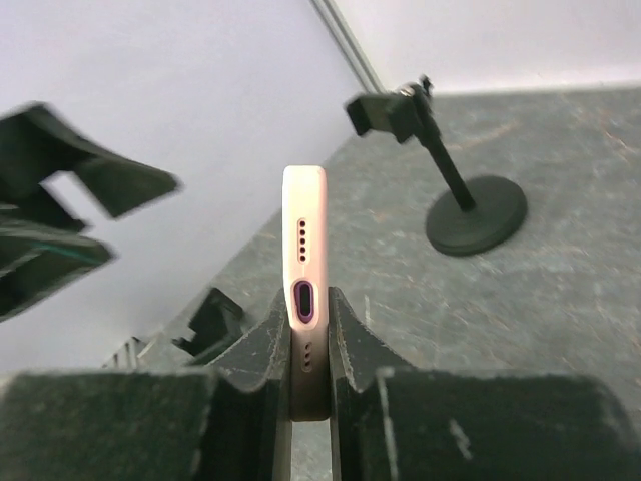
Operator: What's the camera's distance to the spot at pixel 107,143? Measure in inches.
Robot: 25.9 inches.
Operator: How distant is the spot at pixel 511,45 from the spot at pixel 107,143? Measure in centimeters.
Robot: 64.8 centimeters.
